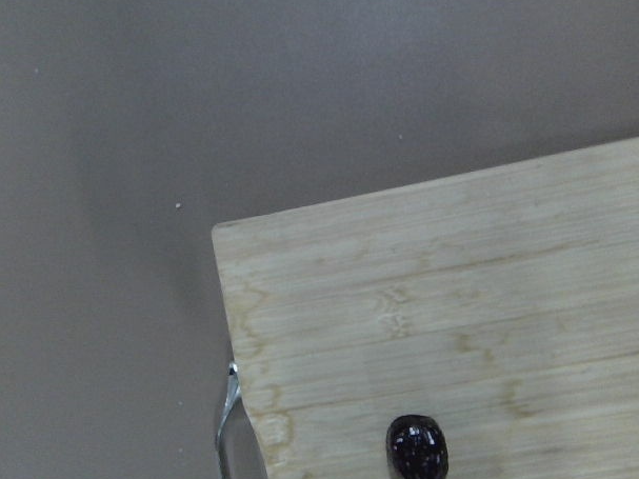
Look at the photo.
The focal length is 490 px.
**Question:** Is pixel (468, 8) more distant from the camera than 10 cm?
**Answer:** Yes.

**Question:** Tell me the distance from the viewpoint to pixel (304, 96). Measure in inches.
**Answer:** 9.2 in.

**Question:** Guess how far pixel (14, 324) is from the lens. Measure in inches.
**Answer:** 9.7 in.

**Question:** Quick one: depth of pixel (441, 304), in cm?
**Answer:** 20.7 cm.

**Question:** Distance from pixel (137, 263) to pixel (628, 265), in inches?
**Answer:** 8.7 in.

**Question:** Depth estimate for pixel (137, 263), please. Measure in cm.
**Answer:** 24.0 cm.

